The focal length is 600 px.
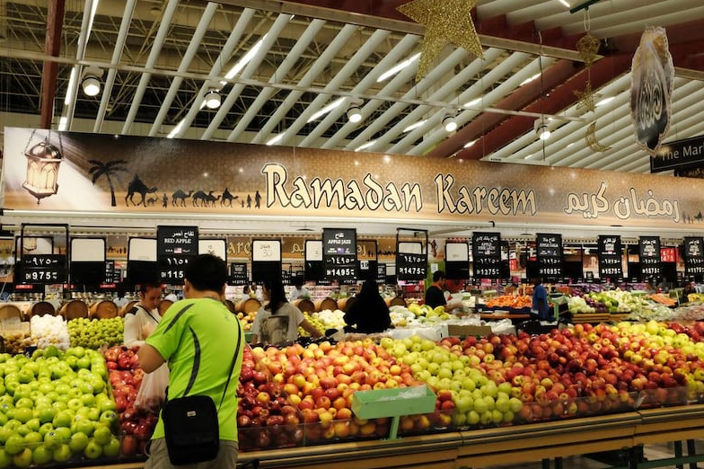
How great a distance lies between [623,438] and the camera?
169 inches

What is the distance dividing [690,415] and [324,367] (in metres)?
2.76

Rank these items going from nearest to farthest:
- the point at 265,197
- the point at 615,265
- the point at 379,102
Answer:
the point at 265,197 < the point at 615,265 < the point at 379,102

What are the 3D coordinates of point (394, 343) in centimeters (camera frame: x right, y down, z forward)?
(35, 90, 497)

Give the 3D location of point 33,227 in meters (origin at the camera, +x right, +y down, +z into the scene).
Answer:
(-3.92, -0.08, 7.45)

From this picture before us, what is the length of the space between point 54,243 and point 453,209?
4663 mm

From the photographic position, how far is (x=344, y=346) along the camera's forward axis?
15.8 feet

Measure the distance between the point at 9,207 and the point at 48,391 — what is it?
2162 mm

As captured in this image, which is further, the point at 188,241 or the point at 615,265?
the point at 615,265

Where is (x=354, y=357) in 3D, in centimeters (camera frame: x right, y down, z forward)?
(2, 91, 451)

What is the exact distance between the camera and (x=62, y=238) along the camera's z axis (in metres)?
8.12

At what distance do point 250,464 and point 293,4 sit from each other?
4.70 metres

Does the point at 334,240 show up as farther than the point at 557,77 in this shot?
No

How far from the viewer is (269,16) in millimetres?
10074

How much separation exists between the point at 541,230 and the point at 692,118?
23.1 ft

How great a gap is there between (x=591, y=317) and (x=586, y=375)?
24.8 ft

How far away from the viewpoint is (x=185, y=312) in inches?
112

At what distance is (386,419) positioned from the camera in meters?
3.66

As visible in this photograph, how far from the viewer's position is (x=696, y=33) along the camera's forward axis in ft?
23.4

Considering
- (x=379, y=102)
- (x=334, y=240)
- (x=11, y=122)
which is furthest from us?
(x=11, y=122)

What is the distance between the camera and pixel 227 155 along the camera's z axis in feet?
19.5

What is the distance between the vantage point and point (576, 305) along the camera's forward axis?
463 inches
